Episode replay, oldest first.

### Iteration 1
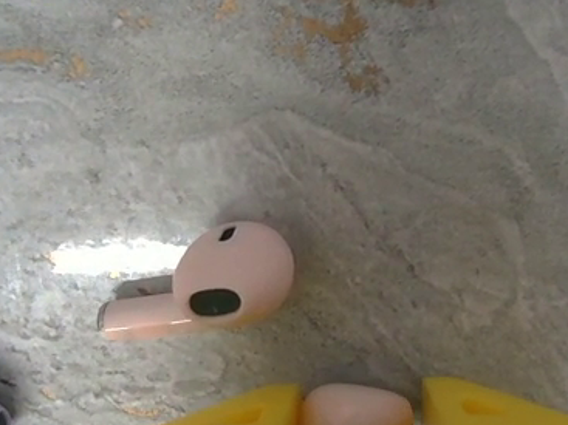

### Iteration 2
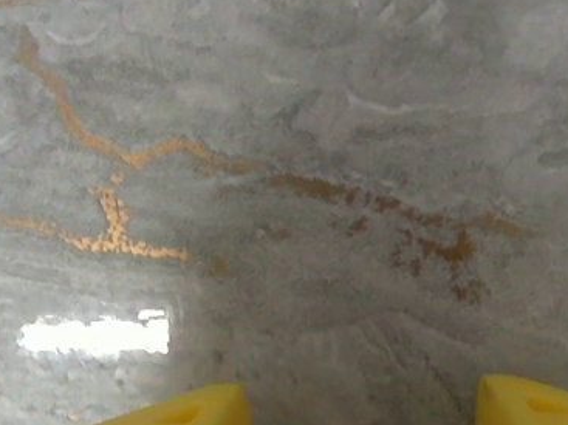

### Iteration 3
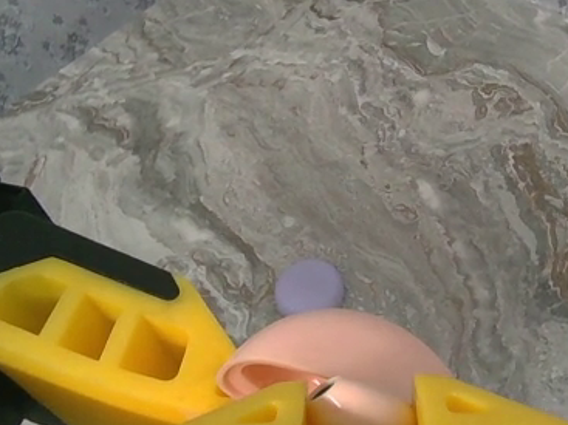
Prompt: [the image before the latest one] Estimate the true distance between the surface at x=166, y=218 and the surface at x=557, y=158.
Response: As the crow flies, the surface at x=166, y=218 to the surface at x=557, y=158 is 0.058 metres.

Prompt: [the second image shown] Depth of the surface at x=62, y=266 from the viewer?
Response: The distance from the camera to the surface at x=62, y=266 is 0.098 metres.

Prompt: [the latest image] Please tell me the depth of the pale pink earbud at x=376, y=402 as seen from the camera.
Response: The range from the camera to the pale pink earbud at x=376, y=402 is 0.091 metres.

